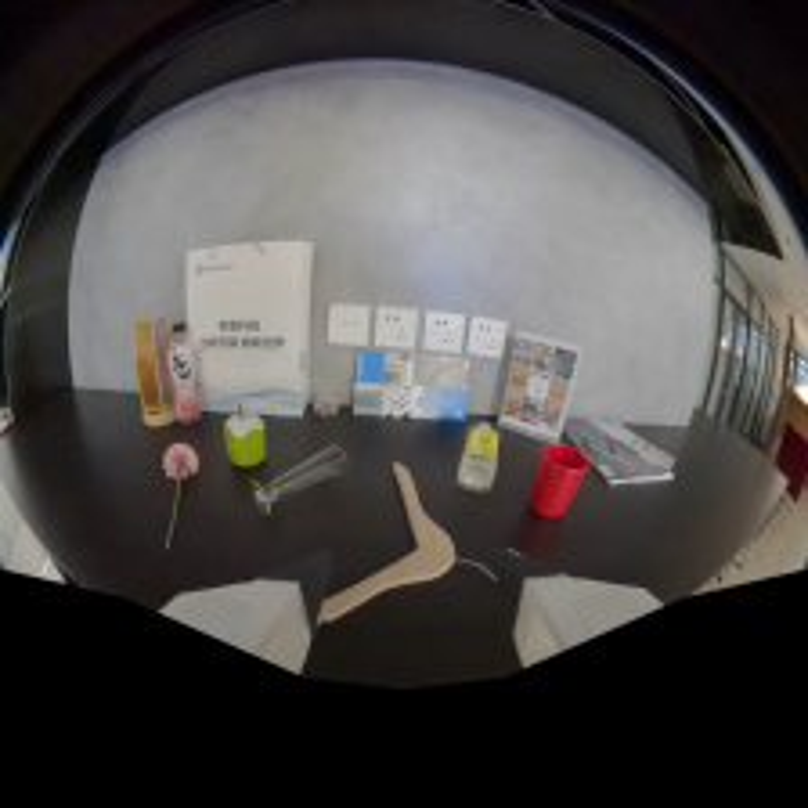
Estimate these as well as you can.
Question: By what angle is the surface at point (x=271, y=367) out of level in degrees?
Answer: 87

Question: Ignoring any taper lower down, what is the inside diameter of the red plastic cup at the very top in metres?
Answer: 0.058

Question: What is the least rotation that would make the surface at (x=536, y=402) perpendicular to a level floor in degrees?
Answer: 3

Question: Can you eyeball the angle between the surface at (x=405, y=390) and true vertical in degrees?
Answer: 19

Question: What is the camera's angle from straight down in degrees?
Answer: 68

